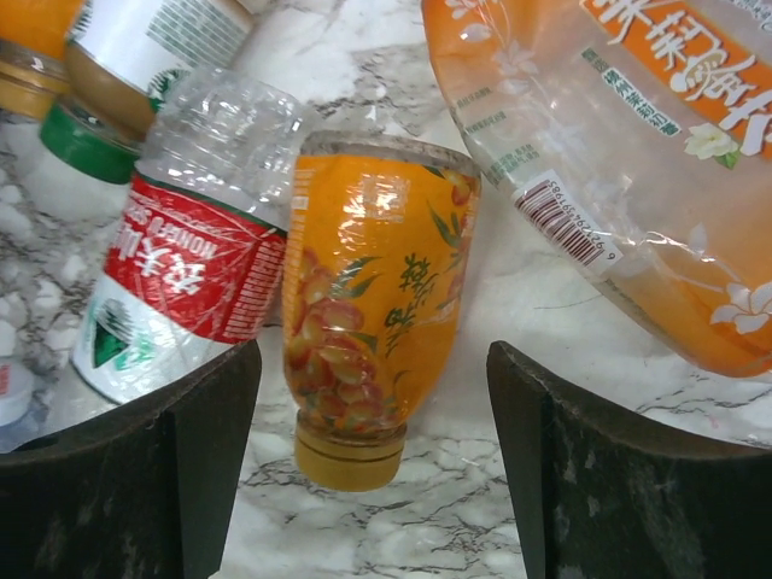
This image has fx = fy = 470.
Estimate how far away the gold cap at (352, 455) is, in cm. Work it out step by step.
Real size ≈ 3.7 cm
Edges: (296, 451), (399, 460)
Size in the image = √((399 − 296)² + (460 − 451)²) = 103 px
Distance = focal length × real size ÷ size in the image = 470 × 3.7 ÷ 103 = 16.9 cm
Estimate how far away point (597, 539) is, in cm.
7.1
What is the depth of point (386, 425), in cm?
15.4
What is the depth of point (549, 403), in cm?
9.4
